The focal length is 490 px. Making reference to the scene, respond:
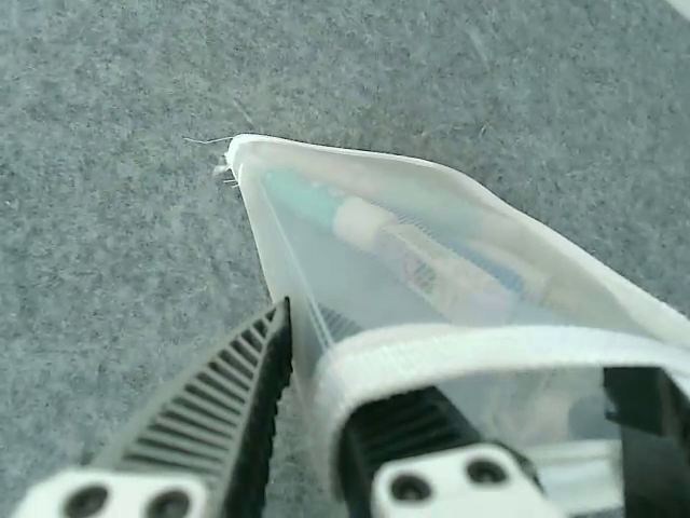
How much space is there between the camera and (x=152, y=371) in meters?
0.241

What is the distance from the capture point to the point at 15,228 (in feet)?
0.762

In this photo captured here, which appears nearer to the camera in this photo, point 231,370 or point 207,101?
point 231,370

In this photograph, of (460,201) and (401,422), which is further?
(460,201)

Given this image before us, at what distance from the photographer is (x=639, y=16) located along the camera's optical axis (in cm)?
30.9

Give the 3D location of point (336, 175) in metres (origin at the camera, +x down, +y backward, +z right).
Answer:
(-0.047, -0.258, -0.004)

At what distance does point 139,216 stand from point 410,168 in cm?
14.5

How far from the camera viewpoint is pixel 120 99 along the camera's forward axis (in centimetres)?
24.5

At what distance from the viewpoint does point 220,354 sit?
0.351 feet

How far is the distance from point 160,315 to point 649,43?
337 millimetres

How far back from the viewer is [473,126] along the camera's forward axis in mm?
282

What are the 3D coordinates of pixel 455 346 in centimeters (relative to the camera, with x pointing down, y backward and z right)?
(1.8, -10.3, 2.4)

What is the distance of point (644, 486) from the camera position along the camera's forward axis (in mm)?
98

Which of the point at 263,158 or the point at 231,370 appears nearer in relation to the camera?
the point at 231,370

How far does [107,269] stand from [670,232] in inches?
12.88

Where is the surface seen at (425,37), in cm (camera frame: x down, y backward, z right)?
(-12.9, -27.9, 4.7)

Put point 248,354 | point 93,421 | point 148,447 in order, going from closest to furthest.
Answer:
point 148,447
point 248,354
point 93,421

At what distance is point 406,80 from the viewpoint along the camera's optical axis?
274mm

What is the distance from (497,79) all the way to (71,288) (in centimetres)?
25.7

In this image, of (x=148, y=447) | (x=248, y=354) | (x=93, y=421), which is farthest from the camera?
(x=93, y=421)

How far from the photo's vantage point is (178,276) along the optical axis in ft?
0.808

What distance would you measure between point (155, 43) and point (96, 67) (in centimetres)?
3.1

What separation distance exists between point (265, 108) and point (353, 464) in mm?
212
